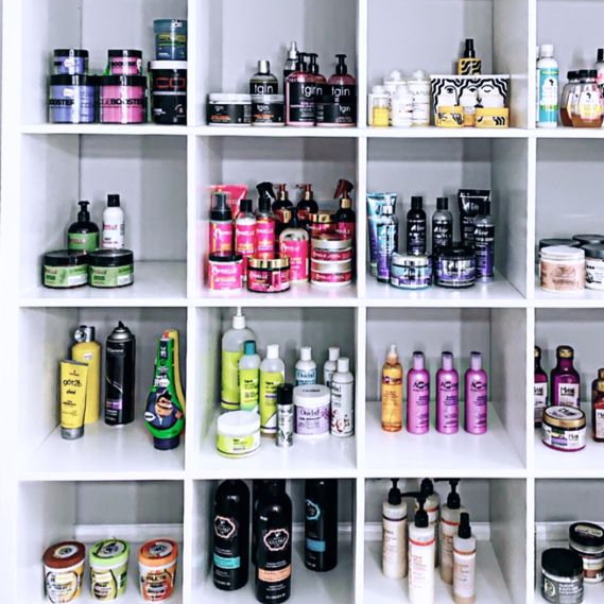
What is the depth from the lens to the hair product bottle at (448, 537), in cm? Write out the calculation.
Edges: (456, 479), (442, 581)
Actual span parallel to the image plane ≈ 25.2 cm
Span in pixels = √((456 - 442)² + (581 - 479)²) = 103 px
Focal length ≈ 850 px
Depth = focal length × actual span / span in pixels = 850 × 25.2 / 103 = 208.0 cm
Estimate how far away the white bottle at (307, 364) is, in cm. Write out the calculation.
Edges: (304, 346), (306, 385)
Actual span parallel to the image plane ≈ 9.6 cm
Span in pixels = √((306 - 304)² + (385 - 346)²) = 39 px
Depth = focal length × actual span / span in pixels = 850 × 9.6 / 39 = 209.2 cm
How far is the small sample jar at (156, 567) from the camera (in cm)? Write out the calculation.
Edges: (158, 538), (158, 602)
Actual span parallel to the image plane ≈ 15.3 cm
Span in pixels = 602 - 538 = 64 px
Depth = focal length × actual span / span in pixels = 850 × 15.3 / 64 = 203.2 cm
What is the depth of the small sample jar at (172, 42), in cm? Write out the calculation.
Edges: (169, 18), (169, 61)
Actual span parallel to the image plane ≈ 9.5 cm
Span in pixels = 61 - 18 = 43 px
Depth = focal length × actual span / span in pixels = 850 × 9.5 / 43 = 187.8 cm
